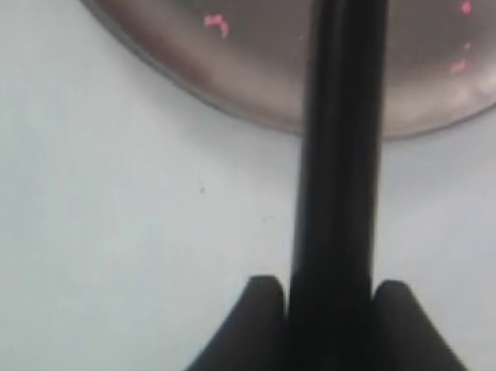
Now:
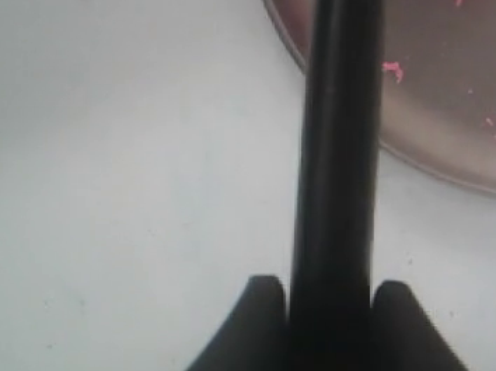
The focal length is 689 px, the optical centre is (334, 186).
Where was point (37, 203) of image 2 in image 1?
out of view
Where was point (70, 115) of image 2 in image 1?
out of view
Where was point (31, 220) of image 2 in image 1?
out of view
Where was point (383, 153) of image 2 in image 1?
[217, 111]
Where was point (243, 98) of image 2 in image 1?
[52, 68]
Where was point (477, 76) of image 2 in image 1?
[303, 22]
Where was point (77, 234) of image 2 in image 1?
out of view
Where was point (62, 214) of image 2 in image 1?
out of view
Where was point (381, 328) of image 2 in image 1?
on the gripper
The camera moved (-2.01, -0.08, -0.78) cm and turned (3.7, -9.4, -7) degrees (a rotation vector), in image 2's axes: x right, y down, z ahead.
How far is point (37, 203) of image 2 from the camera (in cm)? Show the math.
In image 1: out of view, so can't triangulate
Depth ≈ 30.0 cm
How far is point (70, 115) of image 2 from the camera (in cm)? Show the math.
In image 1: out of view, so can't triangulate
Depth ≈ 29.6 cm
